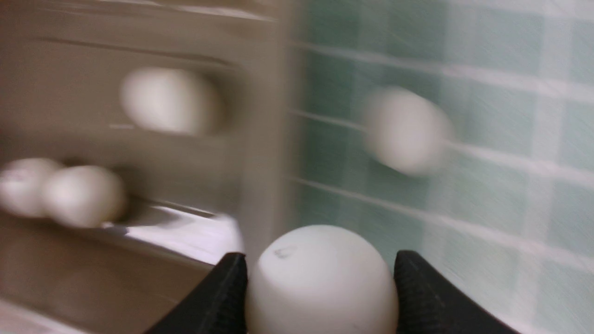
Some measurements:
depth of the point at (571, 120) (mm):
206
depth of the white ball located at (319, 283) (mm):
94
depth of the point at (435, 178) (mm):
223
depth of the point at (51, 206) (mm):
249
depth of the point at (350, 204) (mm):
235
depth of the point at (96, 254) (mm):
265
